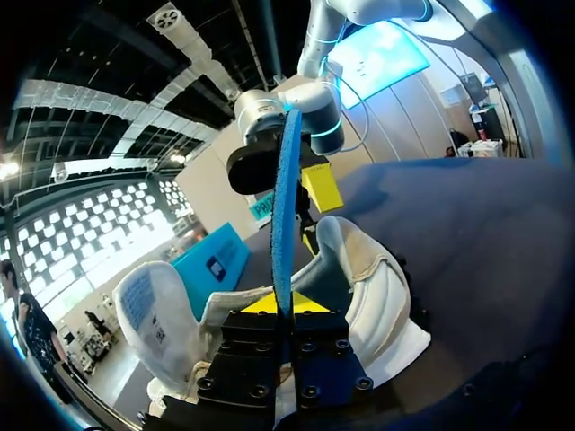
Relative to the camera, point (356, 128) sits at a depth of 181 centimeters.
Point (201, 159) sits 231 centimeters from the camera.
The estimated distance from point (393, 97) to point (200, 226) is 419 centimeters.
Of point (215, 89) and point (426, 138), the one in front from the camera's view is point (426, 138).
